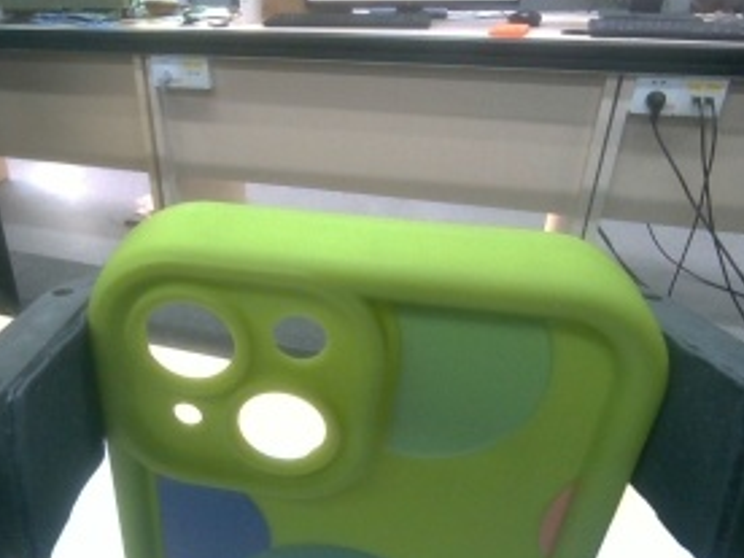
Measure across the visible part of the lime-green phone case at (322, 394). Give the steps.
Real span ≈ 7.9 cm
Edges: (101, 394), (661, 394)
Span in pixels = 661 − 101 = 560 px
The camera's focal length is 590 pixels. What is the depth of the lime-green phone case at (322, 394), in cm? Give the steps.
Depth = focal length × real span ÷ span in pixels = 590 × 7.9 ÷ 560 = 8.3 cm
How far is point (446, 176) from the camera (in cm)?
155.6
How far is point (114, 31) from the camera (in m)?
1.264
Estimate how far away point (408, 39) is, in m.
1.070
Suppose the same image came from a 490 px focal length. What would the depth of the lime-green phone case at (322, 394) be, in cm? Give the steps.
Depth = focal length × real span ÷ span in pixels = 490 × 7.9 ÷ 560 = 6.9 cm
